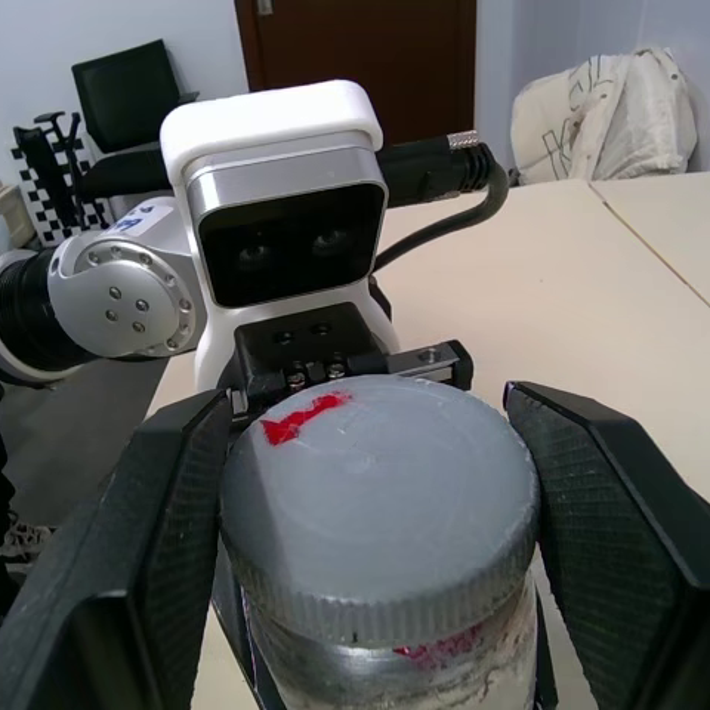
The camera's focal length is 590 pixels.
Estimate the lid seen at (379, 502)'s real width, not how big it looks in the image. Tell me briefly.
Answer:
Something like 44 mm.
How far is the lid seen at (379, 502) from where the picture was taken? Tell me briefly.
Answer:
Estimated at 81 mm.
